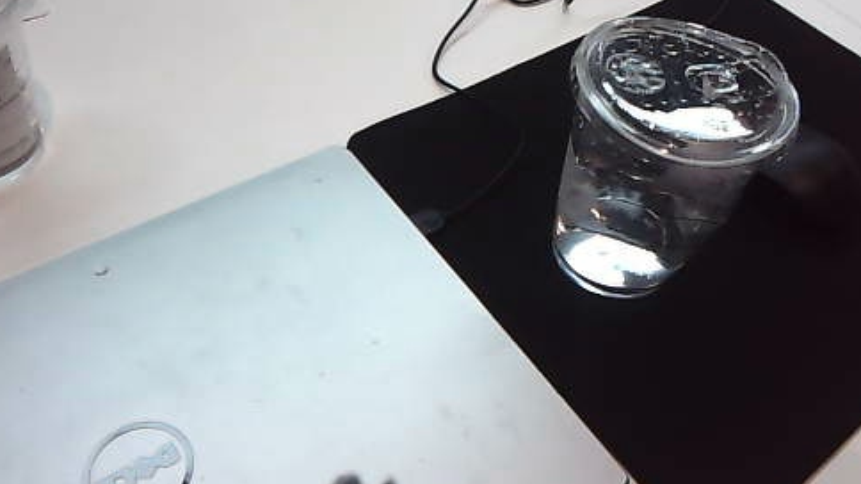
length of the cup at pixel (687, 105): 12.8 centimeters
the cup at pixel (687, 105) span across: 8.0 centimeters
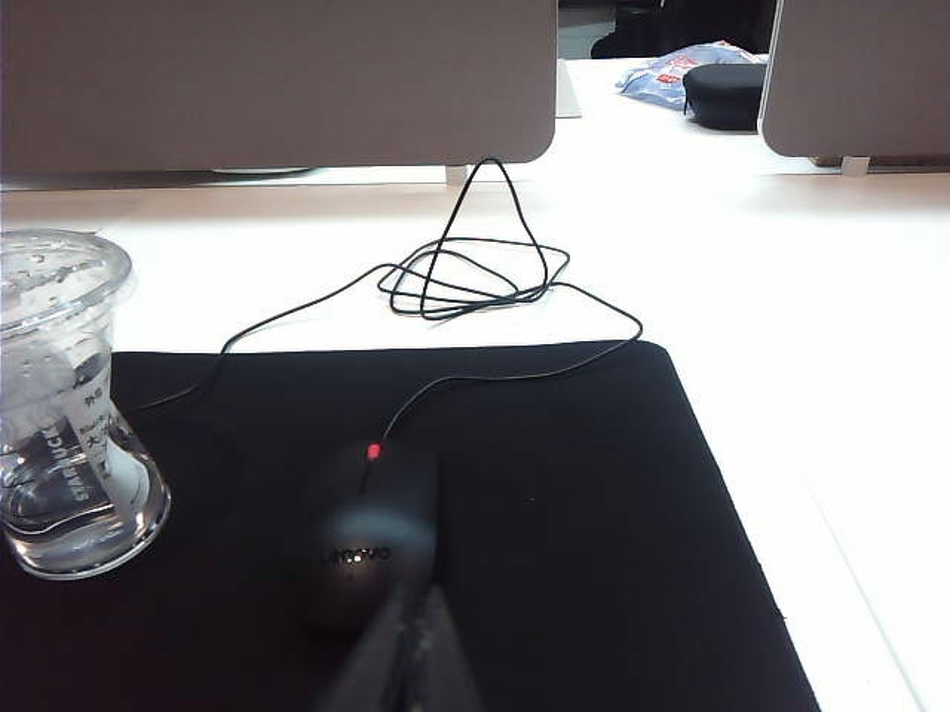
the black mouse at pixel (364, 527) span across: 5.5 centimeters
